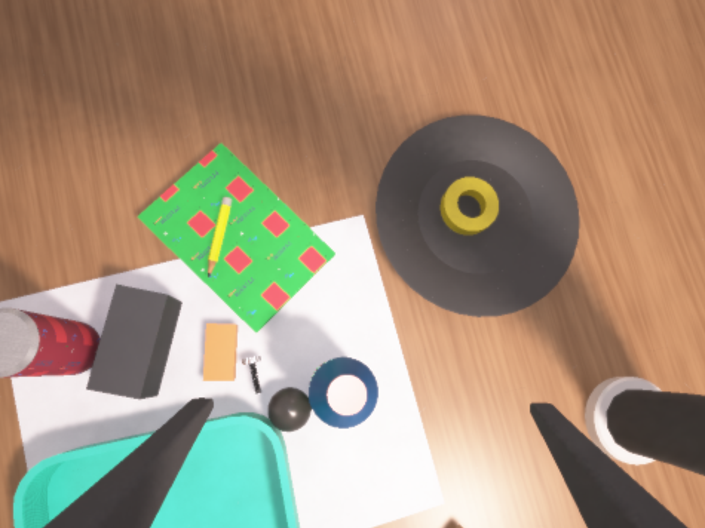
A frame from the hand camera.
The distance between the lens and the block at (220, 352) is 0.540 m.
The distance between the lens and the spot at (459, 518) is 0.543 m.
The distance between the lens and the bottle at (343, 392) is 0.409 m.
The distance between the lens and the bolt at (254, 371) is 0.541 m.
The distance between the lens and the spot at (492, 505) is 0.548 m.
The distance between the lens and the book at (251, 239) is 0.565 m.
